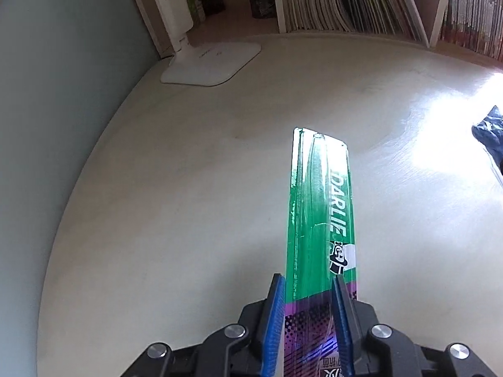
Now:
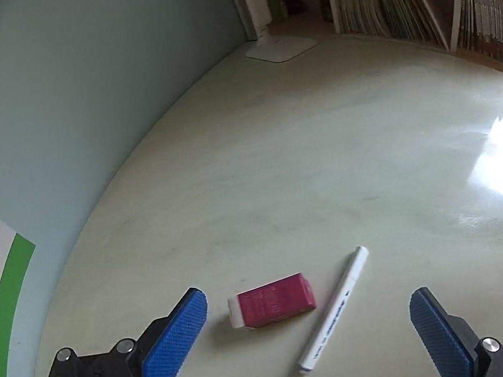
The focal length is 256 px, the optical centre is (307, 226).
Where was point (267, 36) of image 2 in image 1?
[187, 48]
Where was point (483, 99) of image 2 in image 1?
hidden
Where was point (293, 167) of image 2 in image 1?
hidden
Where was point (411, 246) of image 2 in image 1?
[493, 355]
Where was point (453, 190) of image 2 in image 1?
out of view
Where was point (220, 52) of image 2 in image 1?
[127, 82]
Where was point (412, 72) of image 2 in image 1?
[408, 85]
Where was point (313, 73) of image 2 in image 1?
[276, 99]
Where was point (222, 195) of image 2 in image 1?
hidden
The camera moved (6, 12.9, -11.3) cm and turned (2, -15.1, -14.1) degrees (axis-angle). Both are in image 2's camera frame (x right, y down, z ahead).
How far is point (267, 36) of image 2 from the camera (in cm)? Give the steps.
Match in image 1: (187, 48)
Lens distortion: too large to triangulate
Depth by eye ~ 45.3 cm
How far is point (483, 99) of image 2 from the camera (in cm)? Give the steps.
Match in image 1: hidden, so can't triangulate
Depth by eye ~ 29.1 cm
